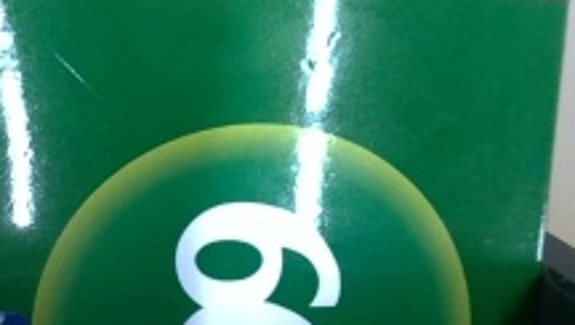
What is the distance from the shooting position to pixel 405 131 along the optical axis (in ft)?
0.249

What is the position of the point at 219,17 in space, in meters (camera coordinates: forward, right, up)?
(0.069, -0.008, 0.017)

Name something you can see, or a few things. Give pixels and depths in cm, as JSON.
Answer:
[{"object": "green box", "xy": [251, 251], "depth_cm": 7.3}]

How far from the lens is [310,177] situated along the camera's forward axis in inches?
2.90

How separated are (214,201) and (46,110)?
0.023 meters

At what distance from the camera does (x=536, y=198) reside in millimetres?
81

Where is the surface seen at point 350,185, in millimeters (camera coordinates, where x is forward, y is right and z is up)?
(75, 7, -3)

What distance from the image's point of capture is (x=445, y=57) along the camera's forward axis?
0.248 ft

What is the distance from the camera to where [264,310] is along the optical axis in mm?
74

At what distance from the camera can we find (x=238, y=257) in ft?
0.239

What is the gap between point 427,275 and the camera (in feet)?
0.258

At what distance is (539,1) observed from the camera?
0.077 meters

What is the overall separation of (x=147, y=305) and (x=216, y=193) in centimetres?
1.7

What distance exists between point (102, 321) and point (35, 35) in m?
0.036
